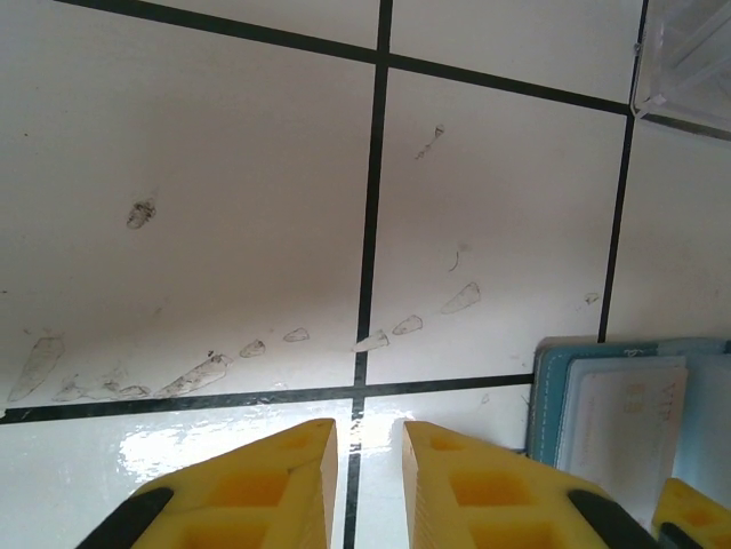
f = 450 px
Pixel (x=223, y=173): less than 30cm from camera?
Yep.
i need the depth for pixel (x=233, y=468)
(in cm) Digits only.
7.0
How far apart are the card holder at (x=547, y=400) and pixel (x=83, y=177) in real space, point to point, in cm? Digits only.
16.1
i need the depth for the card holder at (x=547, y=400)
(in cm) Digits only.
16.4
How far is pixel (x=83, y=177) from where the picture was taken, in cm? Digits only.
10.9
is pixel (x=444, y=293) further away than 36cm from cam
Nope.
